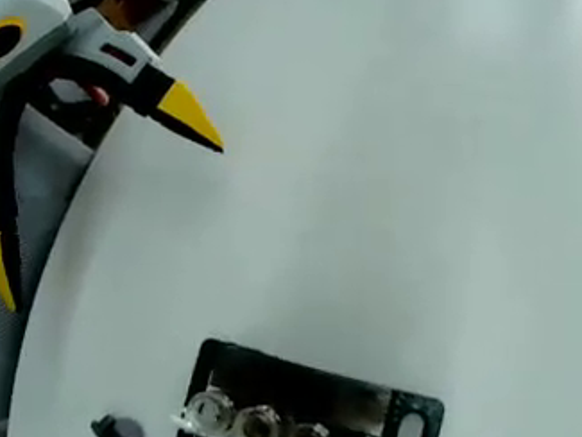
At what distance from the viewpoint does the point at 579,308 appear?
0.561ft

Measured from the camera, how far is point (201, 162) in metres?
0.277

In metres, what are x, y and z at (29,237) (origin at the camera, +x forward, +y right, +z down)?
(0.295, -0.245, 0.005)

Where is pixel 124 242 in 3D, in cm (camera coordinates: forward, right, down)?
(26.2, -12.3, 1.4)

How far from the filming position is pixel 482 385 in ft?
0.550

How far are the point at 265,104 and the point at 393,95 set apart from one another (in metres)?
0.096

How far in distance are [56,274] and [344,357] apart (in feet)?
0.779

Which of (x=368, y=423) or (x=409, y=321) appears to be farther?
(x=409, y=321)

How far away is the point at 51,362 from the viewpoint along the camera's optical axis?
0.770 feet

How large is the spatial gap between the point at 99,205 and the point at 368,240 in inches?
8.48

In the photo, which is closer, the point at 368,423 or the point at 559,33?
the point at 368,423

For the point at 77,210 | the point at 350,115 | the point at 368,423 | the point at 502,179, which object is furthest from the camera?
the point at 77,210

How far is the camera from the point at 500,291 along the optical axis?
0.188 m

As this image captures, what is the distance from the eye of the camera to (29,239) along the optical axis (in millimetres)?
295

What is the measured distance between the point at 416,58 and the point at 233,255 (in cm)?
21.3

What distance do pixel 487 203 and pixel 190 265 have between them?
0.630 feet

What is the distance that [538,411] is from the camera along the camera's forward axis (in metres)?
0.153

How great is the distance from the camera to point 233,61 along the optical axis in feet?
1.073

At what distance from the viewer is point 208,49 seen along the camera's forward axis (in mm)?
347

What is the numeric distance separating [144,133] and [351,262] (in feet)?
0.703

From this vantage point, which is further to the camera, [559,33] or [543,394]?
[559,33]

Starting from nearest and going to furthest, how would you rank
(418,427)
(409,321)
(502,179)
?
(418,427), (409,321), (502,179)

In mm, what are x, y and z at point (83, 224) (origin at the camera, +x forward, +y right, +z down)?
(282, -172, -2)
